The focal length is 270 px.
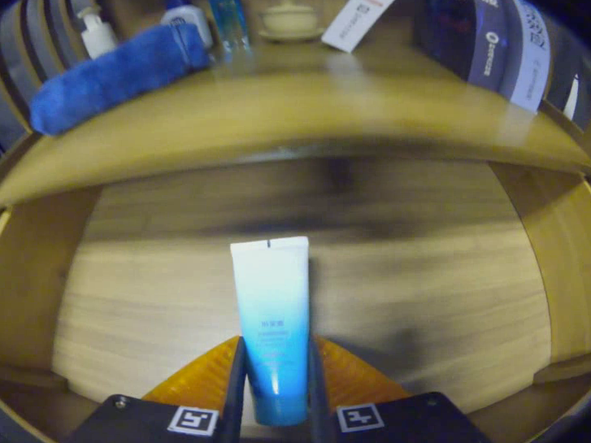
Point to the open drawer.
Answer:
(19,280)

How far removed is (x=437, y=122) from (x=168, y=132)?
6.91 inches

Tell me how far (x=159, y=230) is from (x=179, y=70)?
0.186 m

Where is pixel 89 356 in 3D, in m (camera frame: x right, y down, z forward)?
(-0.197, 0.144, 0.164)

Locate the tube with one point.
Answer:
(272, 320)

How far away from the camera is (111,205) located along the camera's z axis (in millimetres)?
273

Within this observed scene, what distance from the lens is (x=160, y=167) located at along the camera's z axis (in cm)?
13.7

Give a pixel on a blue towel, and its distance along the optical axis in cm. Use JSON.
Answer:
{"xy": [118, 76], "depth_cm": 16.1}

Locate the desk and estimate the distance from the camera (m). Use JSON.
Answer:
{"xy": [304, 113], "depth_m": 0.152}

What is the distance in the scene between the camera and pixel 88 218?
0.258 meters

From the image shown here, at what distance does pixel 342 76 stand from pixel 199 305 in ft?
0.827

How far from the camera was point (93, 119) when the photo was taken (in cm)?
18.1

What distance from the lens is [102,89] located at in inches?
6.37

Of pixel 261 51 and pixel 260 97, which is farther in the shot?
pixel 261 51

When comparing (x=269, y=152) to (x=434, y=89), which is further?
(x=434, y=89)

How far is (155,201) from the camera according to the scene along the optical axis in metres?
0.273

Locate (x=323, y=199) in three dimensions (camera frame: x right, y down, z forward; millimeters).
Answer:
(28, -25, 264)

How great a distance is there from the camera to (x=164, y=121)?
0.515ft

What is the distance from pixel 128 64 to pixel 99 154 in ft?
0.356

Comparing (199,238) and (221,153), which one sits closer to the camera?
(221,153)

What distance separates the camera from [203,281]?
8.51 inches
